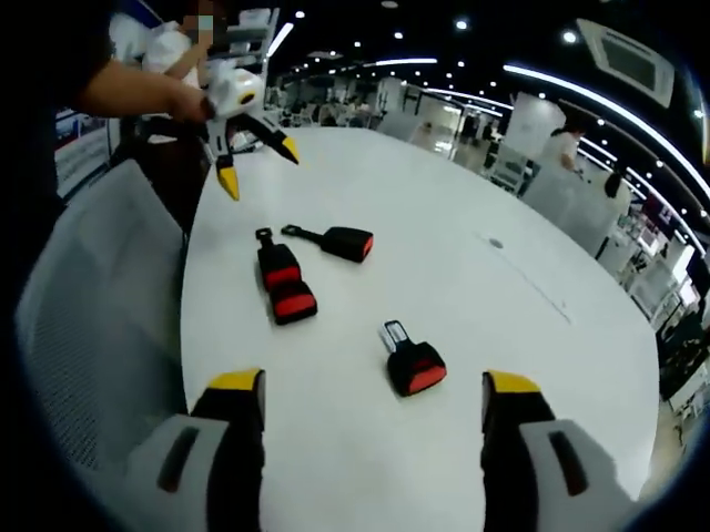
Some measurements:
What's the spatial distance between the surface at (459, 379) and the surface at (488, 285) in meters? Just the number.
0.194

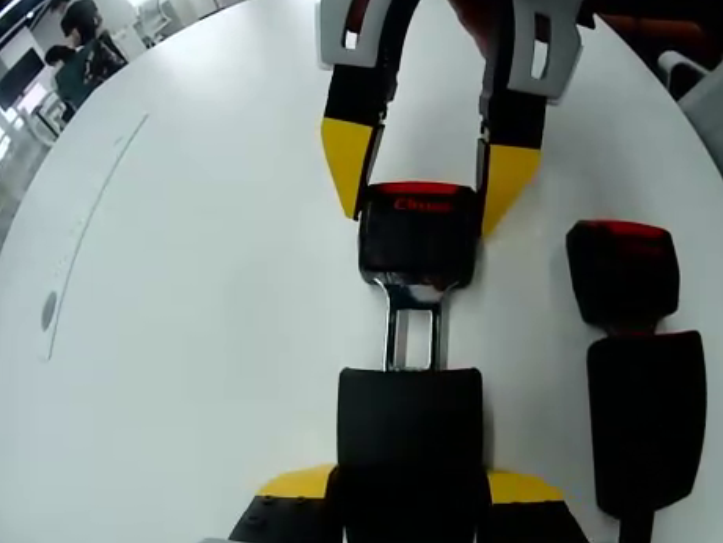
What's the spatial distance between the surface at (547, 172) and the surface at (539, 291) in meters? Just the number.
0.077

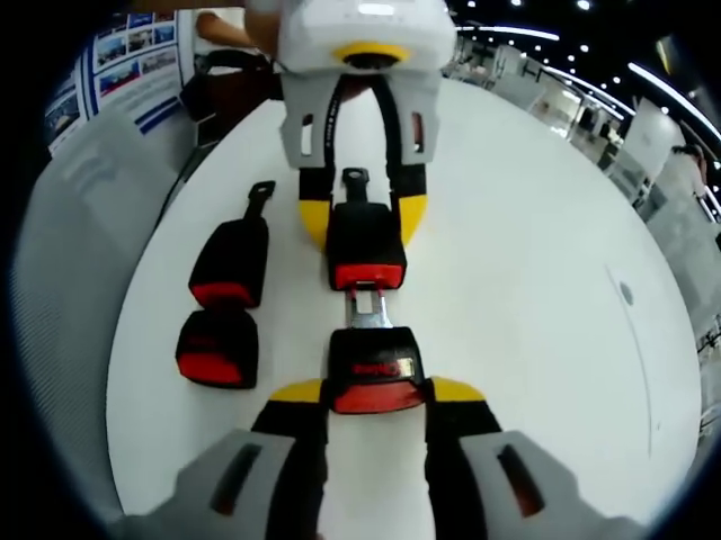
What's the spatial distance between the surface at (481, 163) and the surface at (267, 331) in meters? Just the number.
0.358

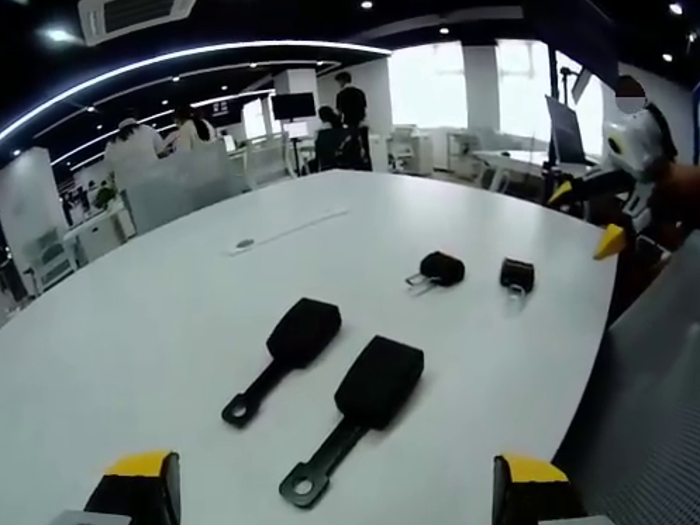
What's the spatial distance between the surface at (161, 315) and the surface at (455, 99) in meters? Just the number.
4.902

